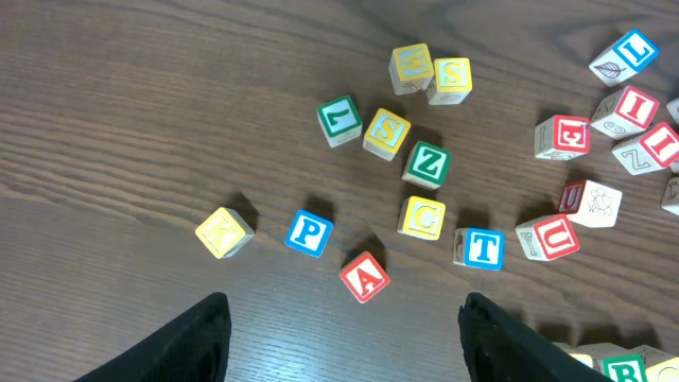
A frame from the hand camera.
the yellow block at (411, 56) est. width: 0.028 meters
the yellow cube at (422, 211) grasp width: 0.033 meters
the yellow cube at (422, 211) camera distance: 0.276 meters
